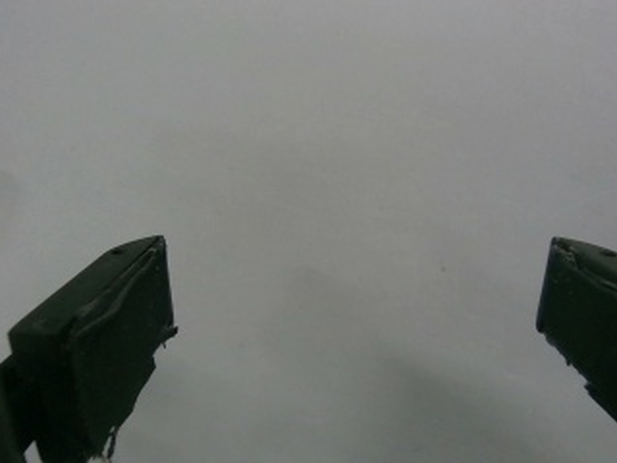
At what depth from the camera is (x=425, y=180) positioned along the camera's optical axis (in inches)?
6.73

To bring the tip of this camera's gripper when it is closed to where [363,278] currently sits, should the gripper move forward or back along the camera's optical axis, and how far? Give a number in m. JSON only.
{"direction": "forward", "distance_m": 0.034}

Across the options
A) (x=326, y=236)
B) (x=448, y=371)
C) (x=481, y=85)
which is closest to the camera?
(x=448, y=371)

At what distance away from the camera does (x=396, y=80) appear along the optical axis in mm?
202

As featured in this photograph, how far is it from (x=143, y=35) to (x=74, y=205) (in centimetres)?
10.2

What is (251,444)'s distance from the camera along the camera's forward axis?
0.386 feet

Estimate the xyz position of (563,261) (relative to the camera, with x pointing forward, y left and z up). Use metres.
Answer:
(0.082, -0.051, -0.006)

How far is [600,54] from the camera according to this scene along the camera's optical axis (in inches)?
8.78

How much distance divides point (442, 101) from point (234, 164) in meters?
0.10

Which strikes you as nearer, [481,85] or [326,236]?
[326,236]

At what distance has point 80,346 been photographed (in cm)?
6.1

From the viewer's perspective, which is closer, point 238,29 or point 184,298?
point 184,298

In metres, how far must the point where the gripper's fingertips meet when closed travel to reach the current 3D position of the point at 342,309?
0.03

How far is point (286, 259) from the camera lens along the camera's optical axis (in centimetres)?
14.8

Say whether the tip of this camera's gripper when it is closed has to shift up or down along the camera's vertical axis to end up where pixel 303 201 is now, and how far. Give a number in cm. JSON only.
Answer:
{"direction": "up", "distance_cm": 2.0}

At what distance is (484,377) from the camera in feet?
0.43

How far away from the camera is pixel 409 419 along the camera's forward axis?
0.12 metres

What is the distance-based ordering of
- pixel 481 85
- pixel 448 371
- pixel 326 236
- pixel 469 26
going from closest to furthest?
pixel 448 371 < pixel 326 236 < pixel 481 85 < pixel 469 26

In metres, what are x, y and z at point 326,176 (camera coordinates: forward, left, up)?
(0.169, -0.007, 0.022)

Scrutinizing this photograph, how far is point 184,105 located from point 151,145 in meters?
0.03

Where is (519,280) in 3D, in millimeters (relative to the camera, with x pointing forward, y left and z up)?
(150, -77, -18)

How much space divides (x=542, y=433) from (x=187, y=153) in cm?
15.8

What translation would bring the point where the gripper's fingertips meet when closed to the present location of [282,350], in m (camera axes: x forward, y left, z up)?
(0.020, 0.019, -0.029)

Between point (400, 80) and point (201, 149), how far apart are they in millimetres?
101

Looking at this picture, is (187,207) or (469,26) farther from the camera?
(469,26)

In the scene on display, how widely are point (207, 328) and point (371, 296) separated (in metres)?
0.06

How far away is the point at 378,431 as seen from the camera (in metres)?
0.12
